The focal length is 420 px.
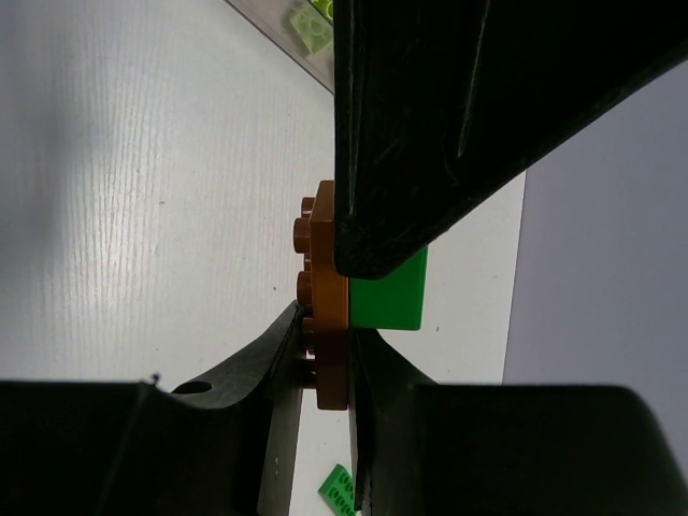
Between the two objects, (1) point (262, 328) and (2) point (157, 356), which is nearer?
(2) point (157, 356)

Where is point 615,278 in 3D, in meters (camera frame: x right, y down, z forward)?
(0.374, 0.020, 0.575)

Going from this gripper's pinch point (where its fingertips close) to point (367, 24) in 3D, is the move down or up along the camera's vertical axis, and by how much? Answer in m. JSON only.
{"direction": "up", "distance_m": 0.059}

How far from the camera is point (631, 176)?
0.56 meters

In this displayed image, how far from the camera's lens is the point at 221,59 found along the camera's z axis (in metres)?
0.29

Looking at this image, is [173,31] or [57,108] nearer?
[57,108]

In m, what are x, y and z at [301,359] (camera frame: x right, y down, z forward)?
(-0.012, 0.026, 0.117)

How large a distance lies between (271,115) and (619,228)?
1.656ft

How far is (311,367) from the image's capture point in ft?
0.42

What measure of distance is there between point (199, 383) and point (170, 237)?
0.719 feet

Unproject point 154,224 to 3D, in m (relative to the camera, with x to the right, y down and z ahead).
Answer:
(-0.121, -0.026, 0.266)

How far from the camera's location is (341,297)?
0.11 meters

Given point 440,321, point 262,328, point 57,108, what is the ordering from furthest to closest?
1. point 440,321
2. point 262,328
3. point 57,108

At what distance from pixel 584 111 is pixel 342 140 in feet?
0.14

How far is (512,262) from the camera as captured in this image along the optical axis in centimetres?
66.1

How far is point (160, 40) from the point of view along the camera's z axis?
0.26 meters

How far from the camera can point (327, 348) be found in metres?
0.12

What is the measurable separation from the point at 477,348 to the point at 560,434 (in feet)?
2.02

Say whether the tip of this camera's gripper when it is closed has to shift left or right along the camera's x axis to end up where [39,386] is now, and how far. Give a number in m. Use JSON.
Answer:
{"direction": "left", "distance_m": 0.019}

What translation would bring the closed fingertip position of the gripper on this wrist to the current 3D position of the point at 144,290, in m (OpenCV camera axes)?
(-0.121, 0.000, 0.117)

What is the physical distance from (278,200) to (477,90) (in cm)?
26.9

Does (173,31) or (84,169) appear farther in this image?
(173,31)

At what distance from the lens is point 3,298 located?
215 mm

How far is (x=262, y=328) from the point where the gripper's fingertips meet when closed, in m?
0.20

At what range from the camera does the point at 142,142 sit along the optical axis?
10.06 inches

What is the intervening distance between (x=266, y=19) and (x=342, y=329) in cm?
27.7

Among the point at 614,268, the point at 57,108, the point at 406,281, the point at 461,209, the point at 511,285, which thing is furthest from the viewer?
the point at 511,285
